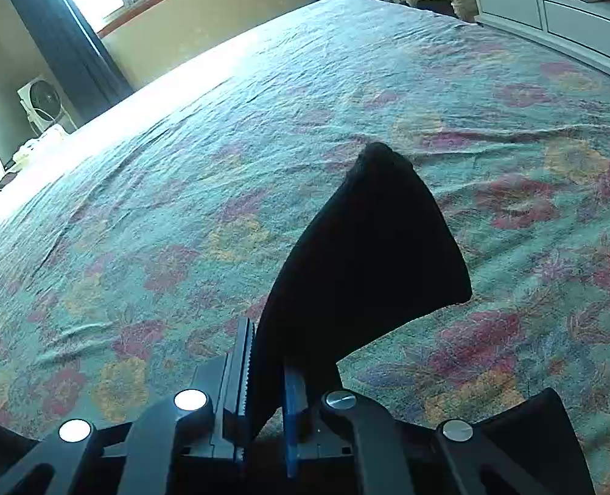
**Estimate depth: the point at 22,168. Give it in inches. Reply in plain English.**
In this image, the depth of the point at 22,168 is roughly 58.9 in.

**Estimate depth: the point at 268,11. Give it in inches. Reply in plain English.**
In this image, the depth of the point at 268,11 is roughly 103.9 in.

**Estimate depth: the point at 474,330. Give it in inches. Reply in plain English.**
In this image, the depth of the point at 474,330 is roughly 9.1 in.

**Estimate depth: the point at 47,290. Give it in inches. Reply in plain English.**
In this image, the depth of the point at 47,290 is roughly 19.0 in.

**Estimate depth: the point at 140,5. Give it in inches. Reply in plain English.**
In this image, the depth of the point at 140,5 is roughly 93.4 in.

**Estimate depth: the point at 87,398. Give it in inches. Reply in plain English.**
In this image, the depth of the point at 87,398 is roughly 12.0 in.

